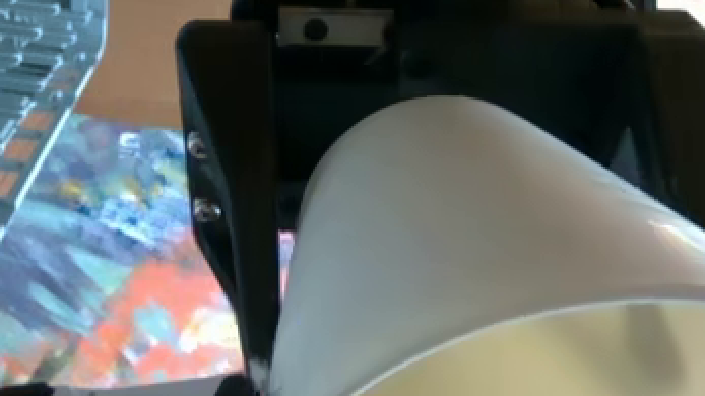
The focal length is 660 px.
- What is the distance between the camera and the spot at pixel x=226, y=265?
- approximately 14.4 cm
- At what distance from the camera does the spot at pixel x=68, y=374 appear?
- approximately 124.1 cm
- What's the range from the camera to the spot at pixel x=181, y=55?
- approximately 13.5 cm
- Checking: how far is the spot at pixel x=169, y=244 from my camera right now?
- approximately 108.8 cm
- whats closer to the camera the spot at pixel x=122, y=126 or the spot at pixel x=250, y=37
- the spot at pixel x=250, y=37
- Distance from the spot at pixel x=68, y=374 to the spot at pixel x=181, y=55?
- approximately 128.0 cm
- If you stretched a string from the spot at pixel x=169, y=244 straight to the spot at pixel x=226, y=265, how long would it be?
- approximately 98.7 cm
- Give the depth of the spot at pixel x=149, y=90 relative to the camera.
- approximately 92.0 cm
